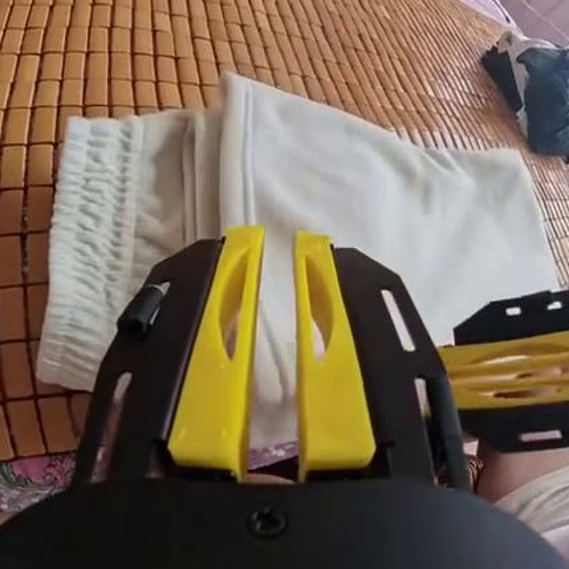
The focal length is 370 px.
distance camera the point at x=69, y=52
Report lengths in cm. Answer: Relative to the camera, the point at x=69, y=52 sits at a depth of 28.0 centimeters.
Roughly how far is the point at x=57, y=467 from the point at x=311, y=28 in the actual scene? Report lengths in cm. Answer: The actual distance between the point at x=57, y=467 and the point at x=311, y=28 is close to 57.5 centimeters.
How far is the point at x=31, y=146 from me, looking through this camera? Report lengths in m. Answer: In camera coordinates, the point at x=31, y=146 has a depth of 0.244 meters.
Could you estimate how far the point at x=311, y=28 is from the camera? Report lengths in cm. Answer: The point at x=311, y=28 is at a depth of 44.7 centimeters.
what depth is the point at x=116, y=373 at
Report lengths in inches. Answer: From the viewpoint of this photo, the point at x=116, y=373 is 3.0 inches away.
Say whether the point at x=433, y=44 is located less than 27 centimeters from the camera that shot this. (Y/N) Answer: N.
